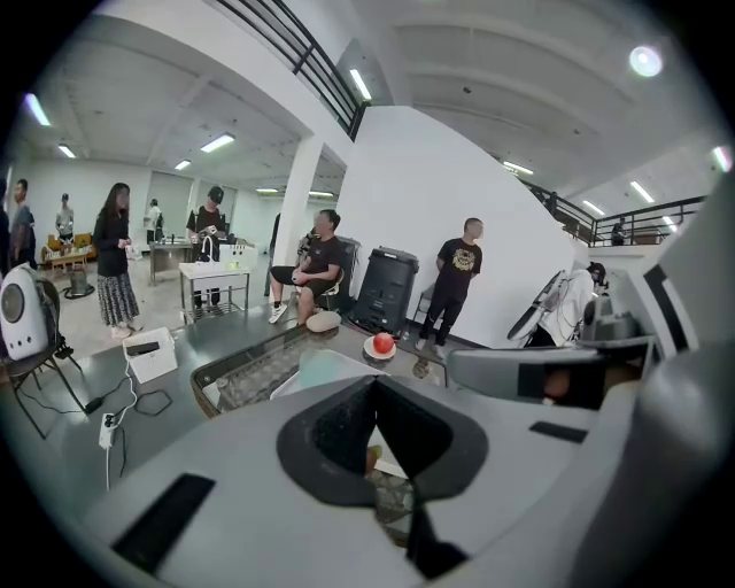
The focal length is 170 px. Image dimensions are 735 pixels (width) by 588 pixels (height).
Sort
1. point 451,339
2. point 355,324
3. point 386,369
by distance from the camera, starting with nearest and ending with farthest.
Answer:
point 386,369 → point 355,324 → point 451,339

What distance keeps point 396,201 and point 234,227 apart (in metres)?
5.18

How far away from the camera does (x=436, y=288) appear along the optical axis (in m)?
1.89

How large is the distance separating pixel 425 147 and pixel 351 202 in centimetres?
150.2

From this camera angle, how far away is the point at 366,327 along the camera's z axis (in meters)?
2.02

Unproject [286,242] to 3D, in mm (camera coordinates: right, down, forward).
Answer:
(-1085, -665, 2089)

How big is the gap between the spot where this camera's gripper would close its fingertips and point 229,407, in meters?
0.40

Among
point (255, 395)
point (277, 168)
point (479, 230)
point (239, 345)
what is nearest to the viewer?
point (255, 395)

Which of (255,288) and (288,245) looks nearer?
(288,245)

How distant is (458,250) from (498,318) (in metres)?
1.42

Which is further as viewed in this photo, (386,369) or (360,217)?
(360,217)

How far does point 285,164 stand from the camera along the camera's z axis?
3.28 meters

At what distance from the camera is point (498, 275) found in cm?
218.8

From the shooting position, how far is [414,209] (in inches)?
94.99

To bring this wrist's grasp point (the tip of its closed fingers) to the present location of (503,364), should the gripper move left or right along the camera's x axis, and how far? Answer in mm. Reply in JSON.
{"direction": "right", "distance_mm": 73}

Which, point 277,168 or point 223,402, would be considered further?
point 277,168

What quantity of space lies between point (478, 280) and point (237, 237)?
21.400ft

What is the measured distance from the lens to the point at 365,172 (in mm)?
2550

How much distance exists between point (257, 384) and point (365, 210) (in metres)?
2.77

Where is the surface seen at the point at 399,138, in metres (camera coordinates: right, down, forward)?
(0.485, -2.576, 2.281)

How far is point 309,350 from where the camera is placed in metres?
0.38

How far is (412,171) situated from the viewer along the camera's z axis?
7.621 ft

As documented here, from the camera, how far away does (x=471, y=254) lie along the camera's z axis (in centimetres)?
166.4

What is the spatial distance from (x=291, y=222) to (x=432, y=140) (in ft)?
8.25

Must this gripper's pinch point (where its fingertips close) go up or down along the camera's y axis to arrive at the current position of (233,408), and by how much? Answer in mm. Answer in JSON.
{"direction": "down", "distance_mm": 197}

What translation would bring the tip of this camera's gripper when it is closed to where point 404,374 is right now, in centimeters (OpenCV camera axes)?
(11.1, 22.4, 44.3)

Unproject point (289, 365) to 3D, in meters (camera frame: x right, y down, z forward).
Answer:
(-0.236, 0.214, 0.466)
